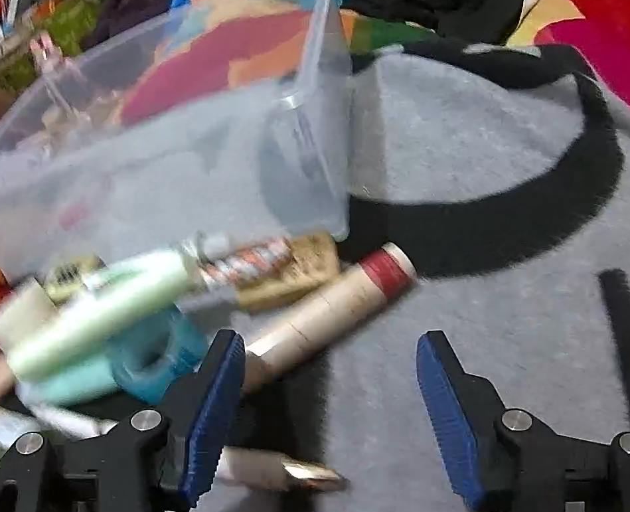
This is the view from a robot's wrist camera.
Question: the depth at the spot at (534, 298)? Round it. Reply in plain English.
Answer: The spot at (534, 298) has a depth from the camera of 5 in.

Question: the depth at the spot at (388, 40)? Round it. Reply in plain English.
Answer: The spot at (388, 40) has a depth from the camera of 17 in.

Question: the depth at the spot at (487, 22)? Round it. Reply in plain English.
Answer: The spot at (487, 22) has a depth from the camera of 17 in.

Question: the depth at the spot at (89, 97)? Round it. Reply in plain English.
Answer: The spot at (89, 97) has a depth from the camera of 11 in.

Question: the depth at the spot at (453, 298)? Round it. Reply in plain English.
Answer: The spot at (453, 298) has a depth from the camera of 5 in.

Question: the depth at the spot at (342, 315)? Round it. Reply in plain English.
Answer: The spot at (342, 315) has a depth from the camera of 5 in.

